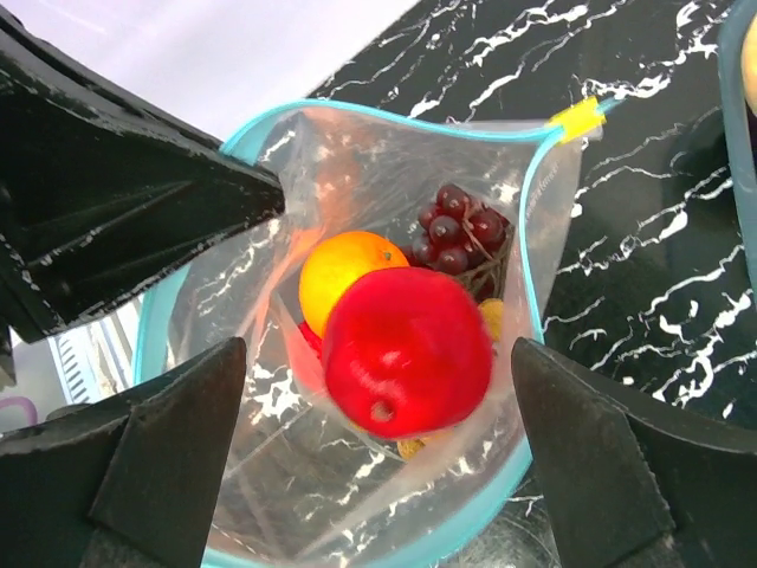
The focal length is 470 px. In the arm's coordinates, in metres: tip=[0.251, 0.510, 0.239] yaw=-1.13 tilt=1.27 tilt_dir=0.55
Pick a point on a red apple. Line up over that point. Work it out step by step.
Red apple: at (406, 360)
Spot straight below the gripper: (405, 369)
Error right in the image ≈ 0.001 m
Error up in the image ≈ 0.004 m
Image right, in the arm's axes = (cos(yaw), sin(yaw)) = (cos(-1.13), sin(-1.13)) = (0.427, -0.904)
Image up, in the arm's axes = (-sin(yaw), cos(yaw)) = (0.904, 0.427)
Move = error right × image right + error up × image up = 0.001 × (0.427, -0.904) + 0.004 × (0.904, 0.427) = (0.004, 0.001) m
Target = tip + move = (0.251, 0.510) + (0.004, 0.001) = (0.255, 0.511) m
Length of the move = √(0.004² + 0.001²) = 0.004 m
Lined up before the move (within 0.02 m)? 0.004 < 0.02, so yes
